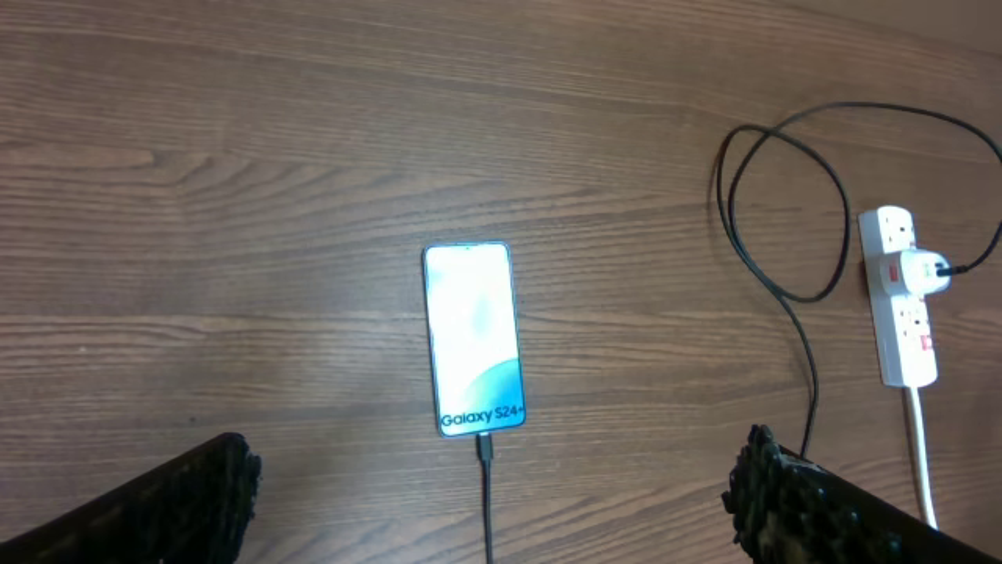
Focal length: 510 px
Input: Rotate the picture 270 degrees clockwise. Does the socket near (902,329) end up below or above the phone near (467,267)?
A. below B. above
Output: B
Input: Which way, right or left in the image, would the phone near (467,267) be shoved if the socket near (902,329) were pushed straight into it?
A. left B. right
Output: A
